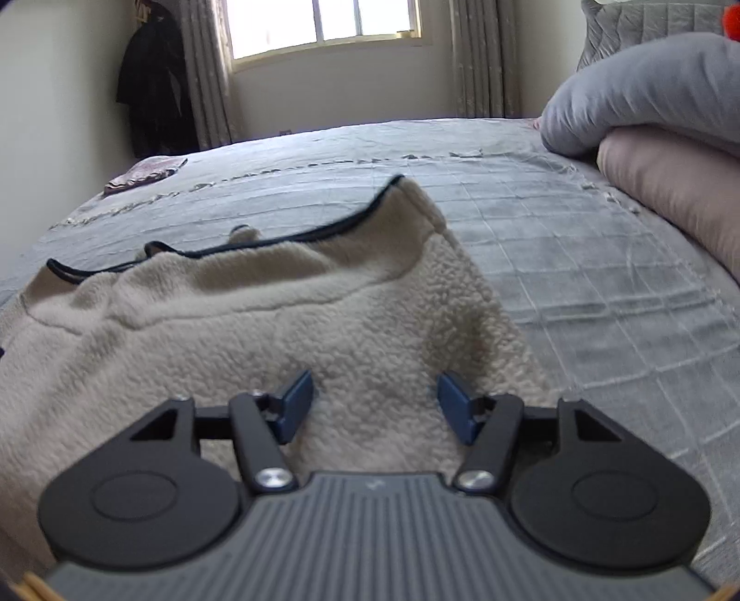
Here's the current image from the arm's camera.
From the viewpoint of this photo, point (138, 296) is 218 millimetres away.
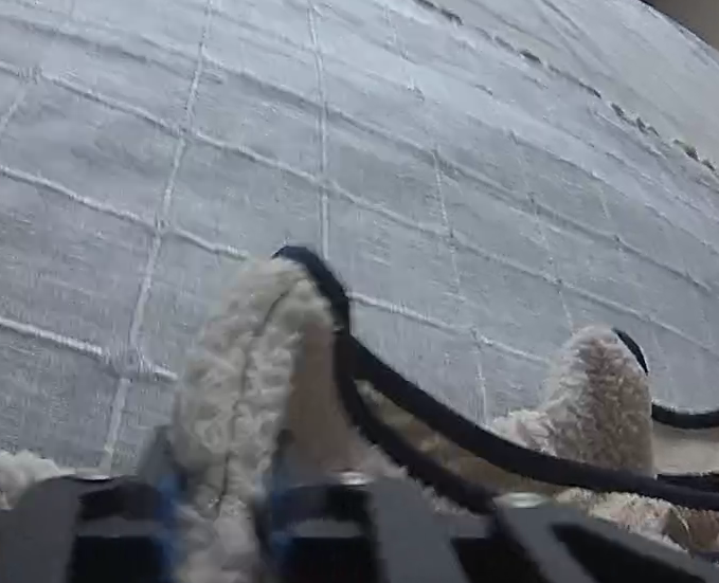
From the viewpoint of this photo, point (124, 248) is 269 millimetres away.
